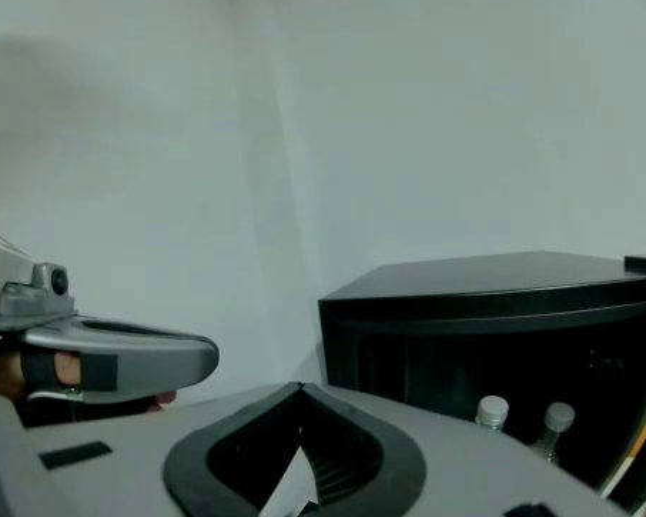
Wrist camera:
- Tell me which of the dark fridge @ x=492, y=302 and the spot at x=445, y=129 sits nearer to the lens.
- The dark fridge @ x=492, y=302 is closest.
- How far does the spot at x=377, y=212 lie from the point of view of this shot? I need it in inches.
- The camera is 20.4 in from the spot at x=377, y=212.
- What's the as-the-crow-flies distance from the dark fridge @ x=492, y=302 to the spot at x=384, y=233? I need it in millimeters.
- roughly 384 mm
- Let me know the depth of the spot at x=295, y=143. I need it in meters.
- 0.556 m.
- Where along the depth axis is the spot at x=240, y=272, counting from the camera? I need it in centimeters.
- Roughly 55.0 cm from the viewpoint.
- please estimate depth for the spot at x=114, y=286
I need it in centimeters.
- It's roughly 27.6 cm from the lens.
